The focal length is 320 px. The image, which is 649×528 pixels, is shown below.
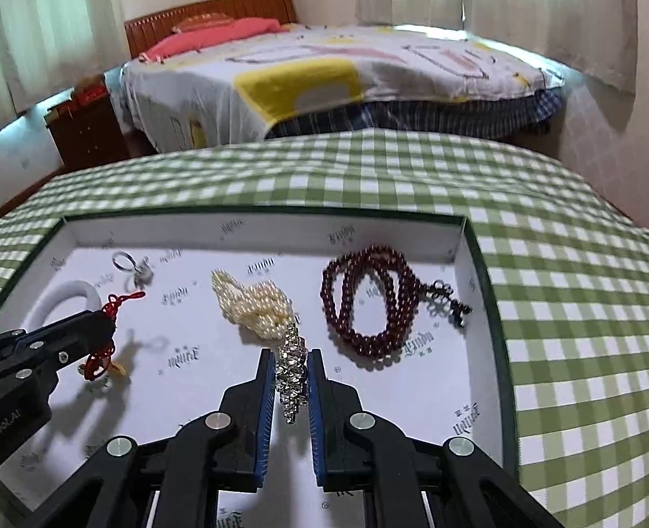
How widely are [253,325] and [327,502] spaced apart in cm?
9.2

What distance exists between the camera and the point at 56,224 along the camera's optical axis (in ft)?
0.700

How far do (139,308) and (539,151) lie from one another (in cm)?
173.7

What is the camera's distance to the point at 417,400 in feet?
0.451

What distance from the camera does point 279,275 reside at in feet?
0.654

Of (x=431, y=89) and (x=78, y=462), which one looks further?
(x=431, y=89)

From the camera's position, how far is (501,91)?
2.501 feet

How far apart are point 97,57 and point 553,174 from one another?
2.501 meters

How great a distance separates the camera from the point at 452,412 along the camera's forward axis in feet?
0.430

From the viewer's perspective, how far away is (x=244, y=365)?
0.155 m

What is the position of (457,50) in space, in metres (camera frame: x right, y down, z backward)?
(0.475, -0.732, -0.850)

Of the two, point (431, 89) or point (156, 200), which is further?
point (431, 89)

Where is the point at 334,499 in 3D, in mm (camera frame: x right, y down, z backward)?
(7, 97, -106)

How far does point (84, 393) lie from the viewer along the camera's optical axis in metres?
0.137

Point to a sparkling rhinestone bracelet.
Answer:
(292, 379)

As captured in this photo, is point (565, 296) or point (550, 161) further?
point (550, 161)

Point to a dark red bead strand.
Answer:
[369,299]

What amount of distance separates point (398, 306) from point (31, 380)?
17.8 cm

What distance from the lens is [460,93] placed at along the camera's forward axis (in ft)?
2.152
